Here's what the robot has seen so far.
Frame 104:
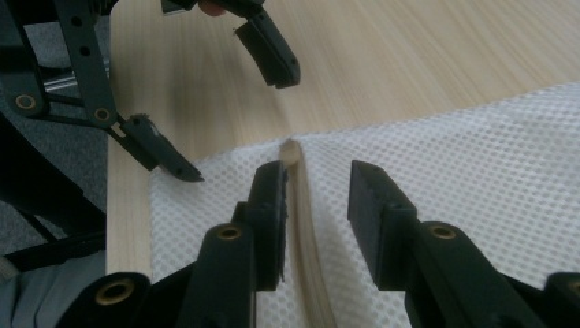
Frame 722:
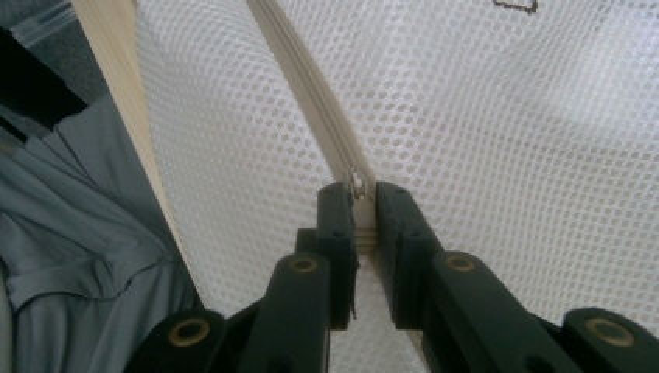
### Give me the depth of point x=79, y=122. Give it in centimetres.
27.3

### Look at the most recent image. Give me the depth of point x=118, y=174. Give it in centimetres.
26.0

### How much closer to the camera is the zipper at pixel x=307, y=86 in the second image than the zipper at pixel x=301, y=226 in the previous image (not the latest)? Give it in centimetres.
2.3

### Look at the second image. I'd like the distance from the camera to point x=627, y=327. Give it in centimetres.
5.5

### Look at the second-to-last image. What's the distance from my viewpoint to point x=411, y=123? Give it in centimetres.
17.1

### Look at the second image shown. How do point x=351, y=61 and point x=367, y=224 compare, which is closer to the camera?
point x=367, y=224

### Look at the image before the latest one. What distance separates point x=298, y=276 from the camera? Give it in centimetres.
13.4

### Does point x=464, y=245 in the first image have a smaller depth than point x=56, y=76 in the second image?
yep

